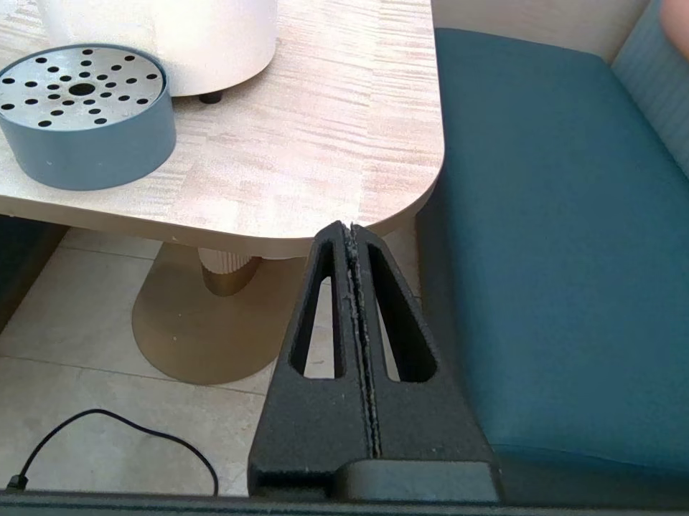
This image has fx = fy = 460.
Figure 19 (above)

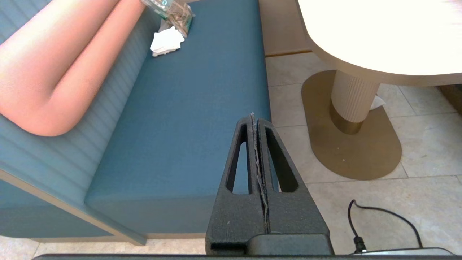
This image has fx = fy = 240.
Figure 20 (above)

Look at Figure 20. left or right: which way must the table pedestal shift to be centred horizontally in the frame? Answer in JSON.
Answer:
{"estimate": "left"}
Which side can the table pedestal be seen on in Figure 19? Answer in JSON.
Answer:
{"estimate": "left"}
